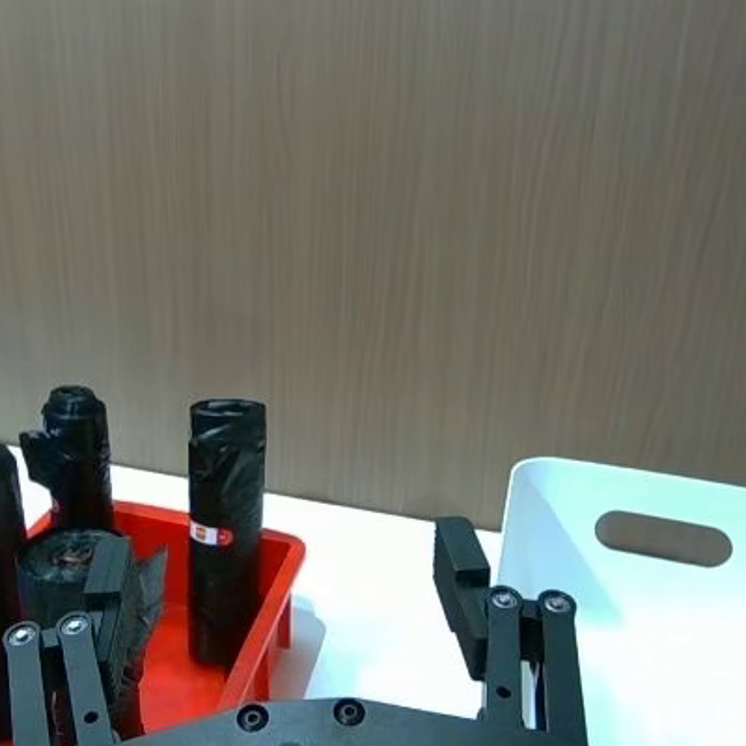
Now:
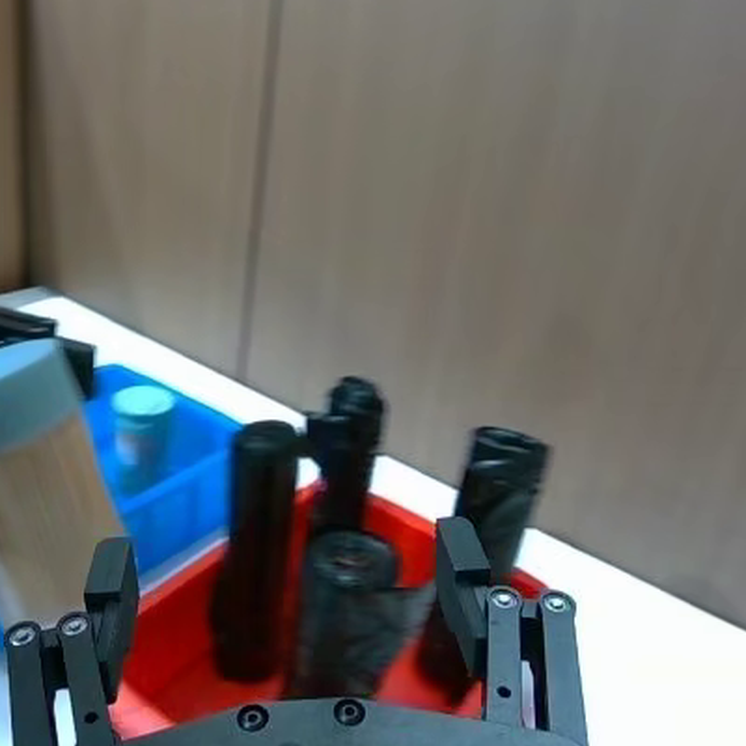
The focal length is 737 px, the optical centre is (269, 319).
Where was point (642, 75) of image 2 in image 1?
[278, 56]
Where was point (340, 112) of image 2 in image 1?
[10, 131]
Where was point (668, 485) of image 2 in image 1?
[385, 421]
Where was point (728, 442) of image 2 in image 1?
[421, 369]
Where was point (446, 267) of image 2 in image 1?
[148, 266]
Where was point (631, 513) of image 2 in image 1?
[362, 456]
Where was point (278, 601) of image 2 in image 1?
hidden
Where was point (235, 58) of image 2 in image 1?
out of view
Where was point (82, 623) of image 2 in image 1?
on the gripper
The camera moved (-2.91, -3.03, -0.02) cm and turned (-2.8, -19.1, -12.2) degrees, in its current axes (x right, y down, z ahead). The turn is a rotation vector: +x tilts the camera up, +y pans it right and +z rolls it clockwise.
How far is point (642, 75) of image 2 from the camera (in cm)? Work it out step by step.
In image 1: (278, 56)
Lens distortion: small
Corrected for the turn = (278, 56) rotated by (2.8, 19.1, 12.2) degrees = (603, 29)
Disparity in y = 29 − 75 = -46 px
Pixels from centre = 29 − 319 = -290 px
Depth = (focal length × move down − pixels from centre × move ahead) / disparity = (737 × (-3.03) − (-290) × (-0.02)) / (-46) = (-2233.11 − 5.8) / (-46) = -2238.91 / (-46) = 48.7 cm
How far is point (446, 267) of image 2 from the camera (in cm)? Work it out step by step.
In image 1: (148, 266)
Lens distortion: small
Corrected for the turn = (148, 266) rotated by (2.8, 19.1, 12.2) degrees = (412, 231)
Disparity in y = 231 − 267 = -36 px
Pixels from centre = 231 − 319 = -88 px
Depth = (focal length × move down − pixels from centre × move ahead) / disparity = (737 × (-3.03) − (-88) × (-0.02)) / (-36) = (-2233.11 − 1.76) / (-36) = -2234.87 / (-36) = 62.1 cm
